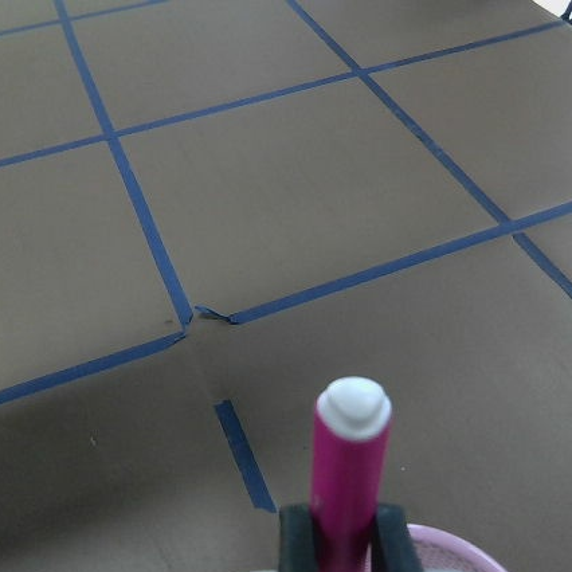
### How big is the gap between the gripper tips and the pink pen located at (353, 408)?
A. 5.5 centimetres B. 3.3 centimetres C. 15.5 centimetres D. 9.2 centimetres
A.

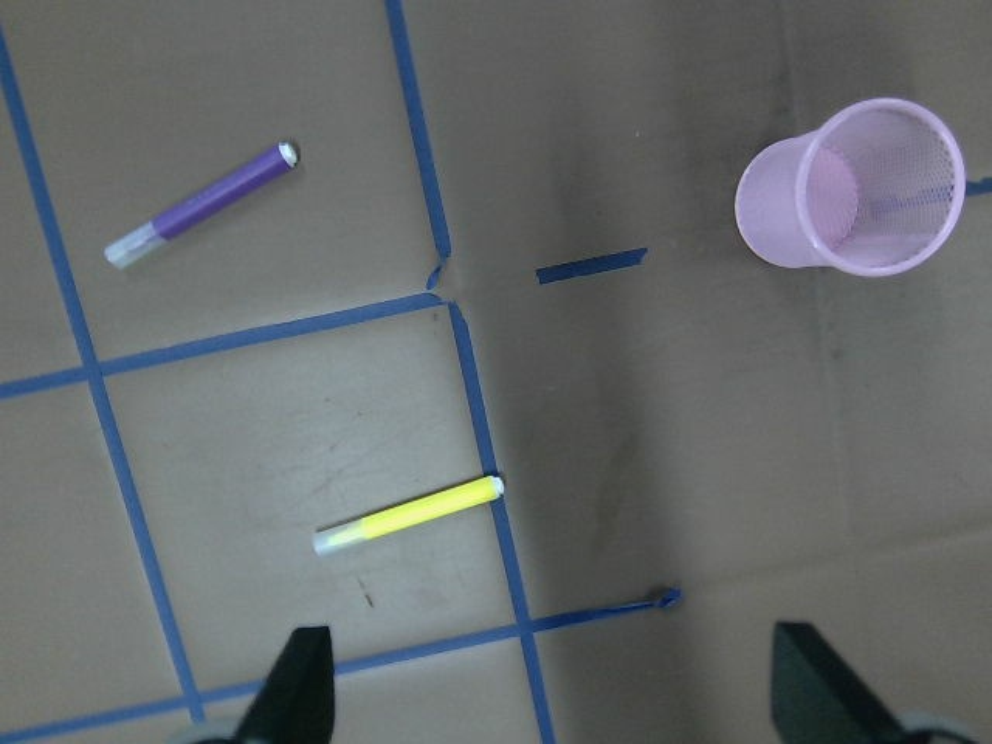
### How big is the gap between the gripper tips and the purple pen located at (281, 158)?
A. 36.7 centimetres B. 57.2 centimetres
A.

